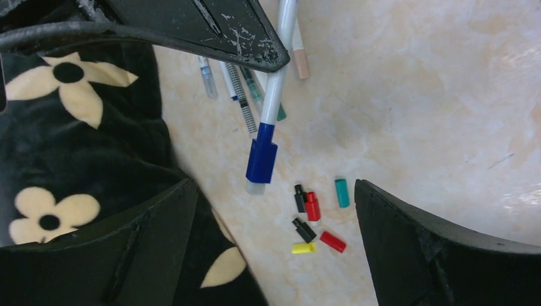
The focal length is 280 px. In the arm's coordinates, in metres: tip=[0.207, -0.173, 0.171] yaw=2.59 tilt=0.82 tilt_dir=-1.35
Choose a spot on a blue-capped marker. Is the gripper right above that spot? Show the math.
Blue-capped marker: pixel (261, 159)
Spot straight below the gripper: (373, 131)
Offset right in the image: about -0.011 m
Offset up in the image: about 0.013 m (measured in the arm's xy plane; from this camera angle, the point appears below the landing spot)
Image right, in the arm's axes = (cos(yaw), sin(yaw)) = (cos(2.59), sin(2.59)) = (-0.852, 0.524)
Image up, in the arm's axes = (-sin(yaw), cos(yaw)) = (-0.524, -0.852)
Move = offset right * image right + offset up * image up = -0.011 * (-0.852, 0.524) + 0.013 * (-0.524, -0.852) = (0.003, -0.017) m
New position = tip + move = (0.207, -0.173) + (0.003, -0.017) = (0.210, -0.190) m
Length of the move = sqrt(0.003^2 + (-0.017)^2) = 0.017 m
Lined up (within 0.02 m)? 0.017 < 0.02, so yes
